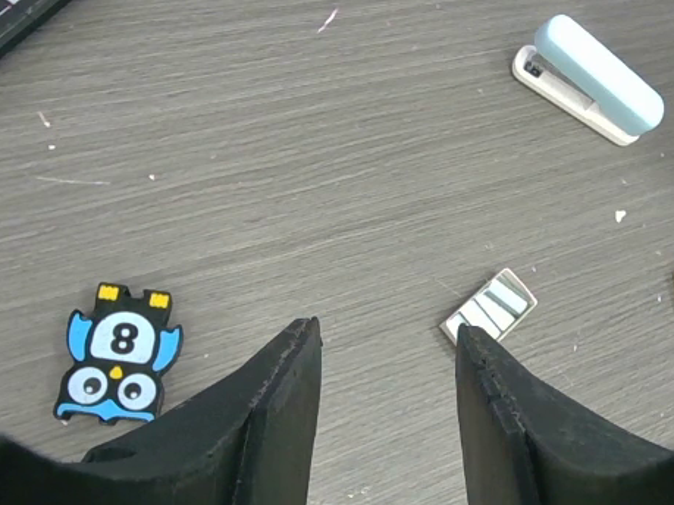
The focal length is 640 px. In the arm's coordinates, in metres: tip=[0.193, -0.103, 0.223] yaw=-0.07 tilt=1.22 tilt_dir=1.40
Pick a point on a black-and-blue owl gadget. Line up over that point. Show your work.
Black-and-blue owl gadget: at (122, 339)
Where the gripper would land: (285, 413)
Error right in the picture ≈ -0.085 m
Error up in the picture ≈ 0.031 m
Picture right, in the arm's axes = (cos(yaw), sin(yaw)) = (cos(-0.07), sin(-0.07)) = (0.998, -0.070)
Picture up, in the arm's axes = (-sin(yaw), cos(yaw)) = (0.070, 0.998)
Move = error right × picture right + error up × picture up = -0.085 × (0.998, -0.070) + 0.031 × (0.070, 0.998) = (-0.083, 0.037) m
Target = tip + move = (0.193, -0.103) + (-0.083, 0.037) = (0.110, -0.066) m
Length of the move = √((-0.083)² + 0.037²) = 0.091 m
Lined up to begin with (within 0.02 m)? 0.091 ≥ 0.02, so no
